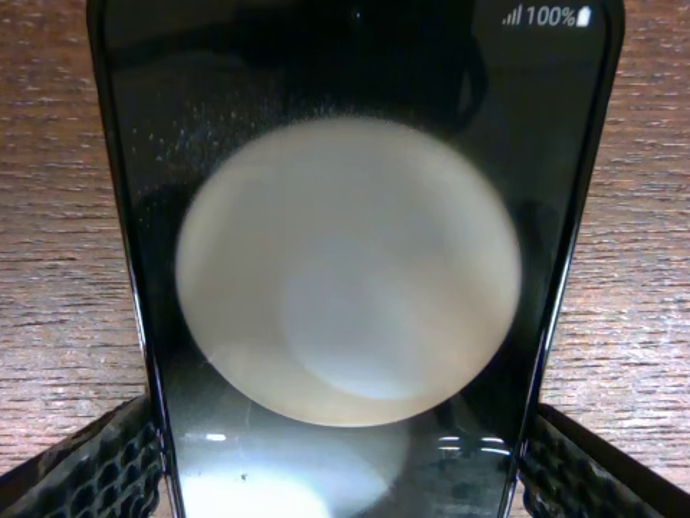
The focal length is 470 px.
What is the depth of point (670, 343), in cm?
9.3
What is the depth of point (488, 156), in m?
0.068
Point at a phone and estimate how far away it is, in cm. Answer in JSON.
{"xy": [486, 72], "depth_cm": 6.4}
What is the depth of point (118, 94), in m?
0.066
